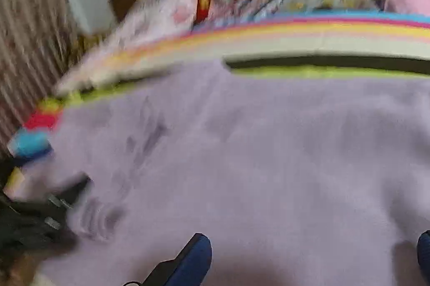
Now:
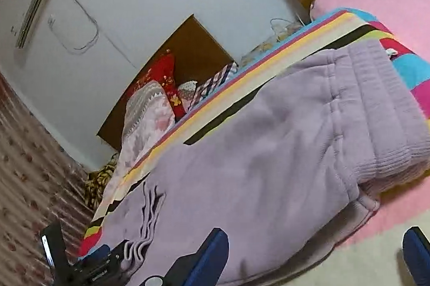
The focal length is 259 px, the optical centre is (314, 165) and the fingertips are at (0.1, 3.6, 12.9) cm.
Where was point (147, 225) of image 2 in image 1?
[128, 172]
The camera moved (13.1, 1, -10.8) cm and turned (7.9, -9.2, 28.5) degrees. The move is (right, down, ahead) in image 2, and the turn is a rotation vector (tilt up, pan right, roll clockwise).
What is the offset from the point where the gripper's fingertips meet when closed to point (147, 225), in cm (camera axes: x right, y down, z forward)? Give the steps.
In image 1: (128, 172)
Lens distortion: too large to triangulate
Depth by eye ≈ 27.8 cm
Right of the camera ≈ -21.7 cm
Down from the camera ≈ 7.8 cm
Offset = (right, down, depth) − fingertips = (-21.7, 7.8, 27.8) − (0.1, 3.6, 12.9) = (-21.8, 4.2, 14.9) cm
Between the fingers? no
